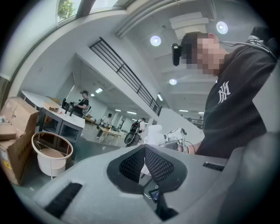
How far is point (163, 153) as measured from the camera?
79mm

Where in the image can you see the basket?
[52,153]

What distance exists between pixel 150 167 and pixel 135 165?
0.090ft

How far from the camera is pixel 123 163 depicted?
6.5 centimetres

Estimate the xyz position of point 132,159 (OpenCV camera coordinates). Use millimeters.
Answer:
(-12, 66, 78)

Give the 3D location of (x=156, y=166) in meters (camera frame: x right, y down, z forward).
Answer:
(0.022, 0.078, 0.077)

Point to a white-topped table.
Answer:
(52, 115)

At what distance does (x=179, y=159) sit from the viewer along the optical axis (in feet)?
0.213

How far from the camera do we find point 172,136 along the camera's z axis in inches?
10.66

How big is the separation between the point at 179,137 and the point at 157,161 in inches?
9.15

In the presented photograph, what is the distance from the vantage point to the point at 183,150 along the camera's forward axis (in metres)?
0.226

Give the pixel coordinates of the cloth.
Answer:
[154, 133]

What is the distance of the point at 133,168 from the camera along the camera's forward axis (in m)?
0.077

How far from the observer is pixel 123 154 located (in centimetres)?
7.7

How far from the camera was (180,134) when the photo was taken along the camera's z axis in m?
0.259

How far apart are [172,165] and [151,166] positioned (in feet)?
0.150
